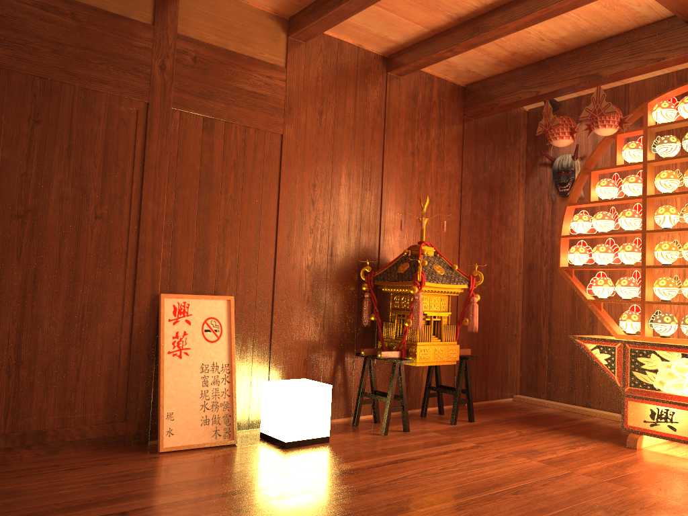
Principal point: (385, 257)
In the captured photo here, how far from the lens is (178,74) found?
3245 mm

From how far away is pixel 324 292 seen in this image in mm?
3833

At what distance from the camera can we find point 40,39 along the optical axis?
2.82m

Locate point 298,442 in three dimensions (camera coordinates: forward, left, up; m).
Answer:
(3.17, 0.46, -0.98)

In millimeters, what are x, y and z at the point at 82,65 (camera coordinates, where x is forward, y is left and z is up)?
(2938, 1497, 952)

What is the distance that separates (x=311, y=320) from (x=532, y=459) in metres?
1.55

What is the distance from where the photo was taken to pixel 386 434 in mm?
3533

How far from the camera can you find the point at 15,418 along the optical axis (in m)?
2.73

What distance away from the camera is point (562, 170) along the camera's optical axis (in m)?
4.82

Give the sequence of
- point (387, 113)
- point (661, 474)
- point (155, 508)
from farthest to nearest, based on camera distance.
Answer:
point (387, 113), point (661, 474), point (155, 508)

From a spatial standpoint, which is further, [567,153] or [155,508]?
[567,153]

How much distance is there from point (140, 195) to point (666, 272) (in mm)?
3483

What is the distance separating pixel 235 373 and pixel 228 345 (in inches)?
6.3

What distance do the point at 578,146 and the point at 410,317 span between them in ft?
7.02

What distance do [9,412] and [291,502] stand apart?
1.43 m

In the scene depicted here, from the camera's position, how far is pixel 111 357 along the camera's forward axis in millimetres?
3001

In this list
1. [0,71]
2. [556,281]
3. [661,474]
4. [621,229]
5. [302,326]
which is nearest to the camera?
[0,71]

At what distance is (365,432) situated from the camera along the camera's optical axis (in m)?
3.59

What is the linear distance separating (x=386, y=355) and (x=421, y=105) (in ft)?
6.35

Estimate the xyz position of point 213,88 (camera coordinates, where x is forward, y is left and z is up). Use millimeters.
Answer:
(3372, 978, 963)

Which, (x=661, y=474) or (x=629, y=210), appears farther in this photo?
(x=629, y=210)

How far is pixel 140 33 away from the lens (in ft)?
10.2

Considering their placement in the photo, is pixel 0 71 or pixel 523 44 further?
pixel 523 44
